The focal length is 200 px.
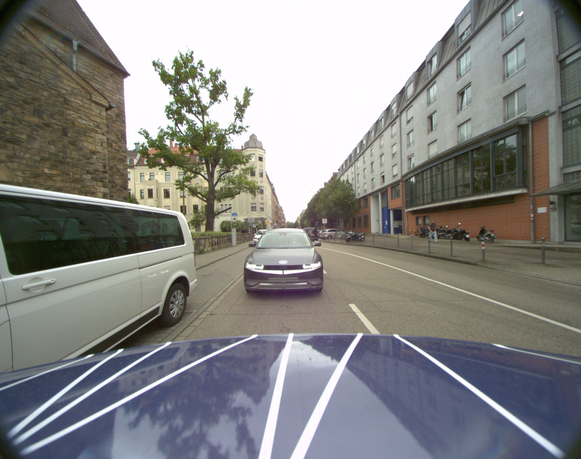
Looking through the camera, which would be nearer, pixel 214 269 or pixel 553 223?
pixel 214 269

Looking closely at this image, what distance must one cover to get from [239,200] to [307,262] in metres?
40.6

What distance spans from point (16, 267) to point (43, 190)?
8534mm

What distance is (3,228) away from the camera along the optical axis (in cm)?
143

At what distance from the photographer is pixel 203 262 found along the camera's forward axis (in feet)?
34.7

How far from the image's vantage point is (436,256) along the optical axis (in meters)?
11.0

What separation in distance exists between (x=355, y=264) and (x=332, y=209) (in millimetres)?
34753

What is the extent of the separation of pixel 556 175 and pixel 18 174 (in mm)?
23077

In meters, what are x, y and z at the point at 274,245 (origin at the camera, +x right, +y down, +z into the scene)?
(-0.66, 0.51, 7.72)

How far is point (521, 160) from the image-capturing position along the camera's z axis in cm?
1214

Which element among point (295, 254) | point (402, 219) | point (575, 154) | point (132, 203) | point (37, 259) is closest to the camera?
point (37, 259)

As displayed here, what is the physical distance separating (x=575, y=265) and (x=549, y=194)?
4878 mm

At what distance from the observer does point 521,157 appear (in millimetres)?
12186

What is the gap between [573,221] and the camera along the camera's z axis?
1097 cm

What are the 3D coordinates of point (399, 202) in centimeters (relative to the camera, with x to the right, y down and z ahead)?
(1400, -374, 2638)

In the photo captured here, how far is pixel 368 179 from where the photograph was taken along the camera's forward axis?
120ft

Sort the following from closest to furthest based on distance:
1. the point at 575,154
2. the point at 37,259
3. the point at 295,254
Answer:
1. the point at 37,259
2. the point at 295,254
3. the point at 575,154

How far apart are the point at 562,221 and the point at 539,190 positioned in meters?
1.94

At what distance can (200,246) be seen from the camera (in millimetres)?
13151

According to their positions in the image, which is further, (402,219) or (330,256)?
(402,219)

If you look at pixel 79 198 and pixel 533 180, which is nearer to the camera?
pixel 79 198

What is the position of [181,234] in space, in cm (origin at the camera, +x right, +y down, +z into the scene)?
(-208, 6, 386)

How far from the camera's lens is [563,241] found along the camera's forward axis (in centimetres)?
1085
